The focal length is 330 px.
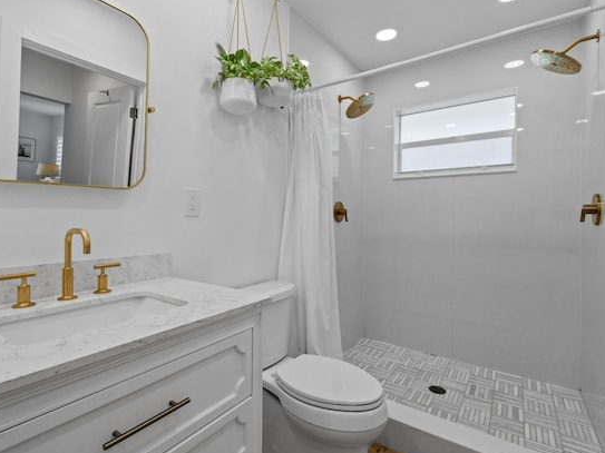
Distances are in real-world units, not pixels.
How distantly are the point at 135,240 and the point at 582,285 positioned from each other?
8.66 feet

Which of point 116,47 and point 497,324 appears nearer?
point 116,47

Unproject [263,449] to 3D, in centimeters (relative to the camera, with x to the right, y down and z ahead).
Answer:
(-18, 102, 150)

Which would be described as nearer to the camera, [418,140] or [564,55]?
[564,55]

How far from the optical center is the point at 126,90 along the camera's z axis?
121 cm

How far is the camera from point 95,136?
113cm

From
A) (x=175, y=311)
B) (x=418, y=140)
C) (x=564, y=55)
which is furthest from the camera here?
(x=418, y=140)

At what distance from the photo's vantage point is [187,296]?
1024mm

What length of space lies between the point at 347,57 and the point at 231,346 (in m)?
2.61

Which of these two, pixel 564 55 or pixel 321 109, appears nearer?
pixel 564 55

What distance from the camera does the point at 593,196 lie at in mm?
1866

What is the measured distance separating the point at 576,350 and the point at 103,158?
291 centimetres

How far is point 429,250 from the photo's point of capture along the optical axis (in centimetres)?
271

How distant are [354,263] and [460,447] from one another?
4.99 feet

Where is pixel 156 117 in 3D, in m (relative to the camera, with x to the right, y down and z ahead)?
(-0.60, -0.45, 1.32)

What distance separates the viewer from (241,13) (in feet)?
5.61

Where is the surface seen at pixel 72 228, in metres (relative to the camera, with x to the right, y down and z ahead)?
(-0.73, 0.01, 1.00)

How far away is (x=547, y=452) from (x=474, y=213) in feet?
4.90

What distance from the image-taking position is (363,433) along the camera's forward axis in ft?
3.96

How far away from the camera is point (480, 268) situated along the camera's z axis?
99.1 inches

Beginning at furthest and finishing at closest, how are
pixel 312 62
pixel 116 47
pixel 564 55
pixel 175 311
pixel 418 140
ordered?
pixel 418 140 > pixel 312 62 > pixel 564 55 > pixel 116 47 > pixel 175 311

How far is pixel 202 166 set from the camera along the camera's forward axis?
59.5 inches

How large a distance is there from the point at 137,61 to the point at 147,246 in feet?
2.36
